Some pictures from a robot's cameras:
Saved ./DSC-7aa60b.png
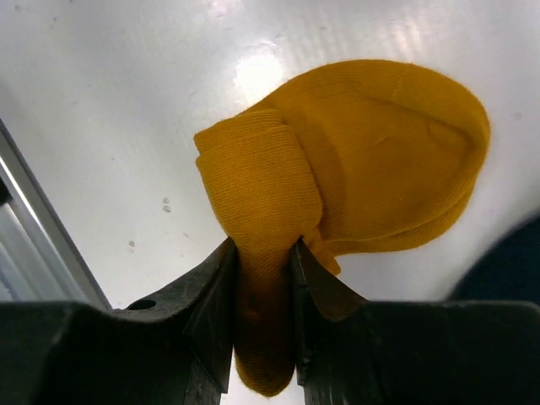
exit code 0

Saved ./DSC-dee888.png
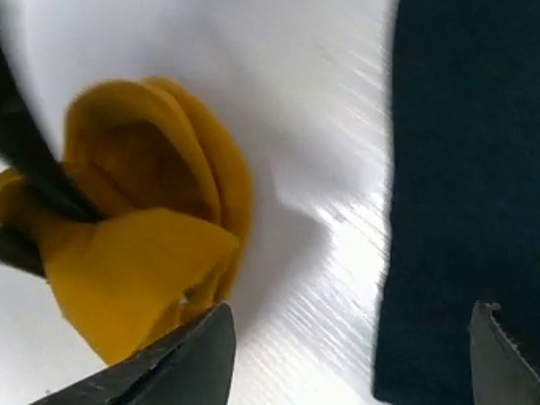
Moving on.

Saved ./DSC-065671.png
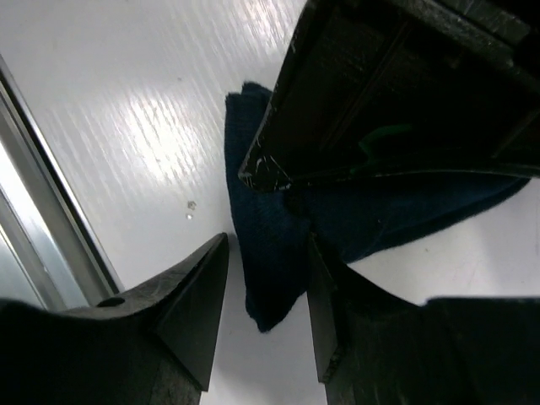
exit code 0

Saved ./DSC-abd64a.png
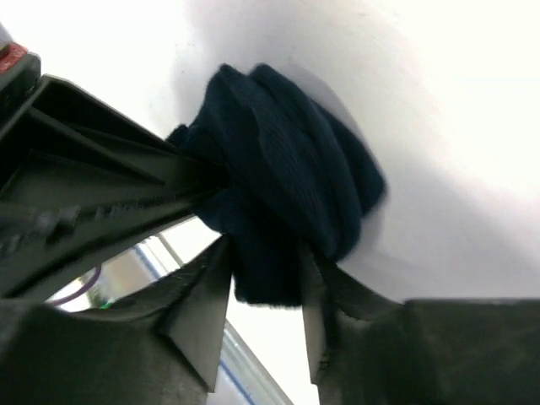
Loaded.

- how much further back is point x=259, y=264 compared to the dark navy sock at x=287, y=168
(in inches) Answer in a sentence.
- The difference in camera distance, point x=259, y=264 minus the dark navy sock at x=287, y=168, is 0.9 inches.
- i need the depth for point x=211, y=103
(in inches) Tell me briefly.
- The range from the camera to point x=211, y=103 is 5.4 inches.
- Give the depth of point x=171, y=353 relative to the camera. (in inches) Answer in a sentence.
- Seen from the camera, point x=171, y=353 lies at a depth of 2.8 inches.
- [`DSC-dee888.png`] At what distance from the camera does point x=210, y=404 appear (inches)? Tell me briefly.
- Along the camera's viewing axis, point x=210, y=404 is 5.1 inches out.
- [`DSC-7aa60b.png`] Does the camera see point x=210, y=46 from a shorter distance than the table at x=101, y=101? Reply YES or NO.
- YES
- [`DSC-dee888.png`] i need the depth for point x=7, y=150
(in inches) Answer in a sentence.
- The estimated depth of point x=7, y=150 from the camera is 7.3 inches.
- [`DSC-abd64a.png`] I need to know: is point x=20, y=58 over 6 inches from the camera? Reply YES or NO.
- NO
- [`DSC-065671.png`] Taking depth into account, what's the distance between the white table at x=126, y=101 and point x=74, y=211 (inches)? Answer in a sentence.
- In the real scene, the white table at x=126, y=101 and point x=74, y=211 are separated by 2.1 inches, point to point.
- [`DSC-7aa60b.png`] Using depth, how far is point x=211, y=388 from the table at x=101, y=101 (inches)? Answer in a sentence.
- The vector from point x=211, y=388 to the table at x=101, y=101 has a length of 6.5 inches.
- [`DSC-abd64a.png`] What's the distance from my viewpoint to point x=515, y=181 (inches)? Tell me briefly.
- Along the camera's viewing axis, point x=515, y=181 is 3.2 inches out.
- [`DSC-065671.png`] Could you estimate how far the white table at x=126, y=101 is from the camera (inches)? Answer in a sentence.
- From where the picture was taken, the white table at x=126, y=101 is about 5.6 inches away.
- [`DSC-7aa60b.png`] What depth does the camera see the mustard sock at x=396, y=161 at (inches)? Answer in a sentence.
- The camera depth at the mustard sock at x=396, y=161 is 5.8 inches.
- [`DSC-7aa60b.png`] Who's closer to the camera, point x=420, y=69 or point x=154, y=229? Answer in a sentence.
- Of point x=420, y=69 and point x=154, y=229, the lower depth value goes to point x=420, y=69.
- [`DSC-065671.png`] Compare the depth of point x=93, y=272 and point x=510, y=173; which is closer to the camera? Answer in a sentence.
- Out of point x=93, y=272 and point x=510, y=173, closest to the camera is point x=510, y=173.
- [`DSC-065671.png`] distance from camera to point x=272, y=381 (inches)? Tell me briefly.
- In camera coordinates, point x=272, y=381 has a depth of 6.4 inches.
